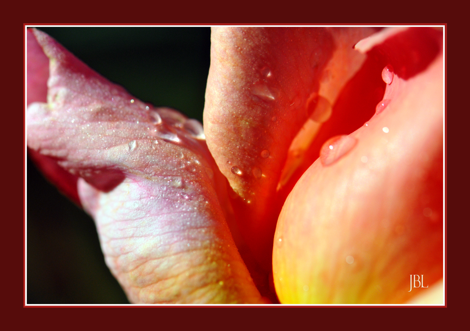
**Question:** I want to know how far the folded petal at 139,186 is from the camera. (Unit: cm) Return JSON.
**Answer:** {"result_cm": 5.3}

**Question:** What's the depth to the small water bead at 336,149 (cm)? Return JSON.
**Answer:** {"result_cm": 4.9}

**Question:** From the camera's point of view, is the surface at 114,111 more than 2 centimeters away? Return JSON.
**Answer:** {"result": true}

**Question:** Could you tell me how far apart the folded petal at 139,186 and the small water bead at 336,149 really are (cm)? Return JSON.
**Answer:** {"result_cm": 2.1}

